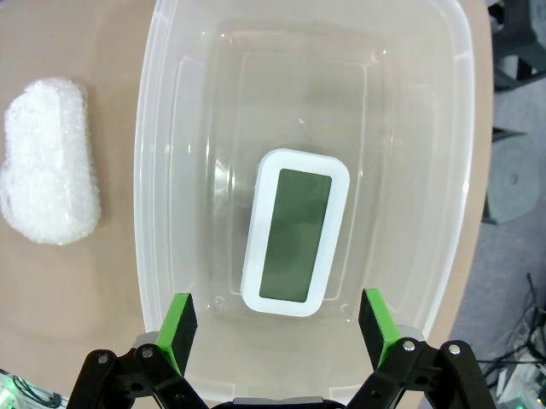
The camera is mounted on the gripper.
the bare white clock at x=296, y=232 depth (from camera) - 24.1 centimetres
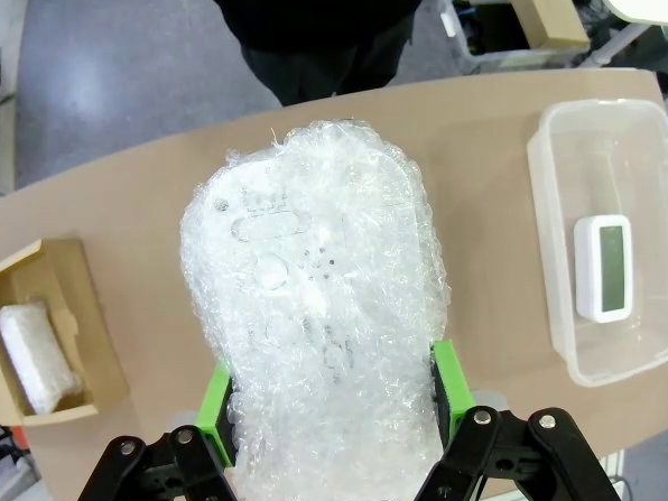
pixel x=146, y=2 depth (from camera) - 145.5 centimetres
